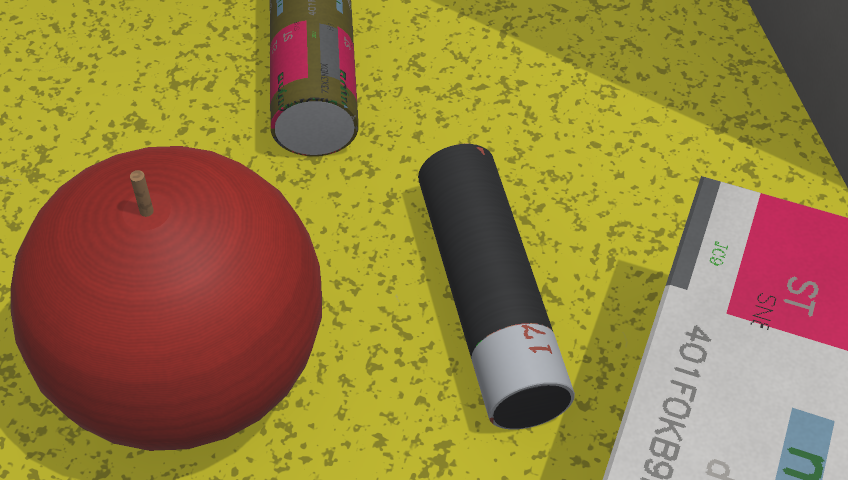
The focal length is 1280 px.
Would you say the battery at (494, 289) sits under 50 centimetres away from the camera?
Yes.
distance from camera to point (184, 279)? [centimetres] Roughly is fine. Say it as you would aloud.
Twenty-three centimetres.
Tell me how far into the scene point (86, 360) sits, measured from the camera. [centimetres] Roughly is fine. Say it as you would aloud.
Twenty-three centimetres.
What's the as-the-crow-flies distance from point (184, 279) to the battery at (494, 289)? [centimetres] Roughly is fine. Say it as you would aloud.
Seven centimetres.
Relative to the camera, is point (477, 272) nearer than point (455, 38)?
Yes.
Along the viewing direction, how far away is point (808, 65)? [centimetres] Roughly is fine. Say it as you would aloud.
Thirty-two centimetres.
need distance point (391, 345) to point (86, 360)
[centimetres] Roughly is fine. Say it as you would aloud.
Eight centimetres.
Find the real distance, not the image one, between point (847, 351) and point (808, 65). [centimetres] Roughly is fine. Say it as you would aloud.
Eleven centimetres.
